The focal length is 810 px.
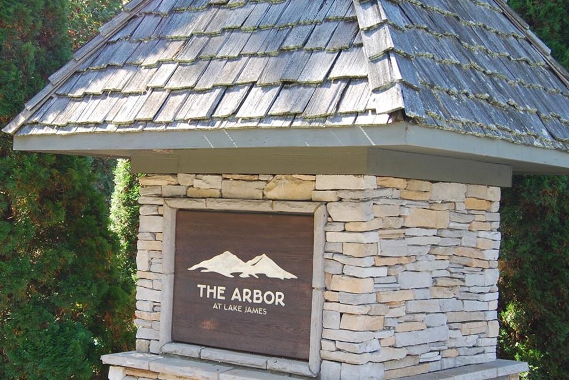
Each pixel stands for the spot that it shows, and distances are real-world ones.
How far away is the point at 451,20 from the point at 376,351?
2019 mm

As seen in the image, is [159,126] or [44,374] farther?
[44,374]

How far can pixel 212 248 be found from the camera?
4989mm

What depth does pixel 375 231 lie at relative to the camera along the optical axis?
14.9 feet

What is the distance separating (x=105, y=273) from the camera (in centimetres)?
601

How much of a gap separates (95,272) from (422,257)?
7.98 ft

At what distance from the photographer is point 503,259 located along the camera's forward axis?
269 inches

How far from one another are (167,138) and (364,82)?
1.15 meters

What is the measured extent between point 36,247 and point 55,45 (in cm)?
150

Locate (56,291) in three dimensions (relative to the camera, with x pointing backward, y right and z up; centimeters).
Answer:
(-566, -162, -72)

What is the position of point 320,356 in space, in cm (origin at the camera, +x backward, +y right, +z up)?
(-456, 20, -93)

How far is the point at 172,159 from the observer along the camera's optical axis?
5192mm

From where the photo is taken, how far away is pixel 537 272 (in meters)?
6.85

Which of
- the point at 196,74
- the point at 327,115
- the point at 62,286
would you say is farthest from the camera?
the point at 62,286

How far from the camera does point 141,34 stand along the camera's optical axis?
5.29 metres

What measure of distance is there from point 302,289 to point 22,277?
204 cm

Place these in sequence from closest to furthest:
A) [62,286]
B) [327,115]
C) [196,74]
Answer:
[327,115] < [196,74] < [62,286]

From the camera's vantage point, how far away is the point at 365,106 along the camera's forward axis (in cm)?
385

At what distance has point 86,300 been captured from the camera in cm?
573

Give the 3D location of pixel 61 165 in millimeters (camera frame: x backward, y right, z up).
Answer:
(-5780, -1613, 176)

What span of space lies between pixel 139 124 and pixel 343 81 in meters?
1.21

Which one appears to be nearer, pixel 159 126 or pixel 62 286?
pixel 159 126

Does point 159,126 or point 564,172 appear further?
point 564,172
